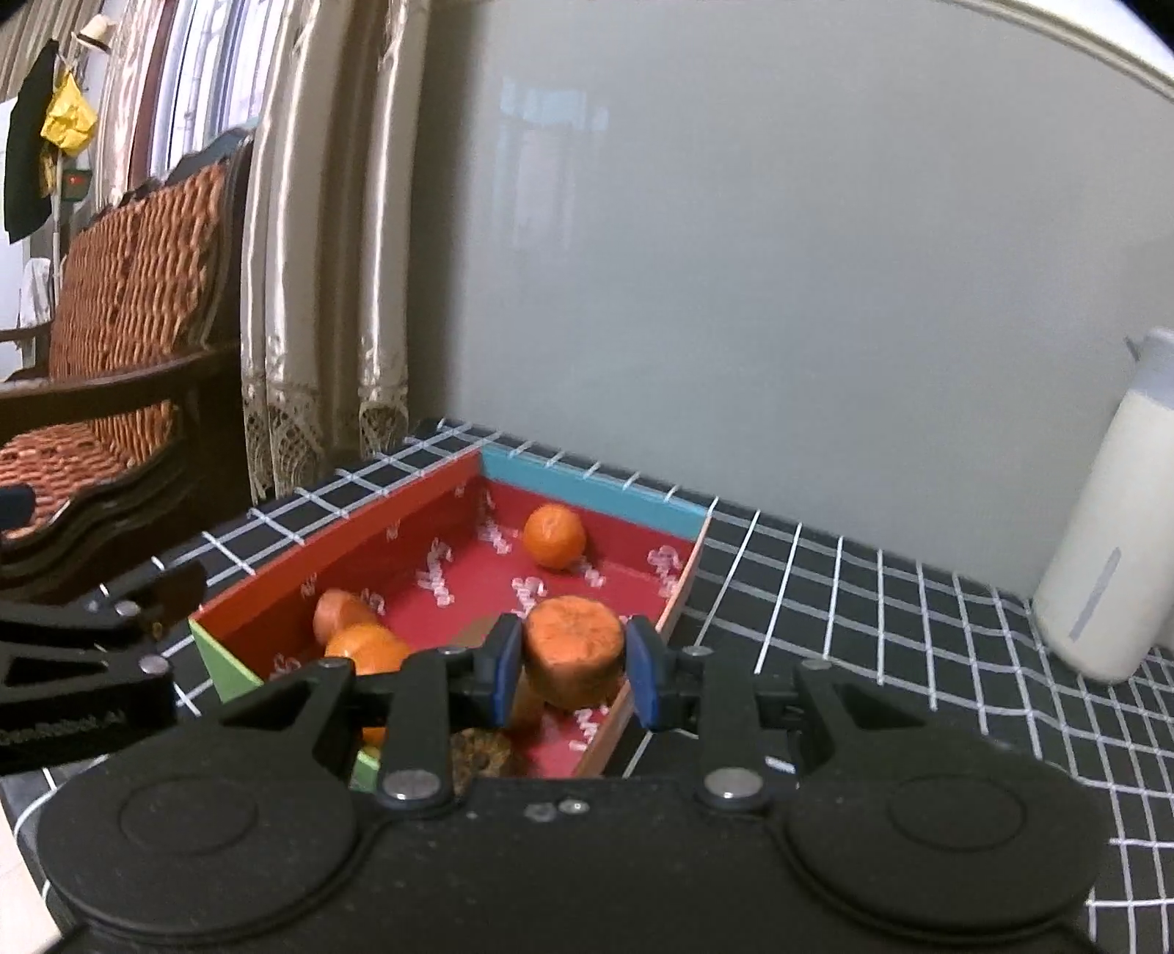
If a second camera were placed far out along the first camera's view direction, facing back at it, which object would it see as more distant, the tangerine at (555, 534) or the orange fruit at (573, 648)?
the orange fruit
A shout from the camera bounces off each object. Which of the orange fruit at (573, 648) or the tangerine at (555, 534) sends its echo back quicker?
the orange fruit
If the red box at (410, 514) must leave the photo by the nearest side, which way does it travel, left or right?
left
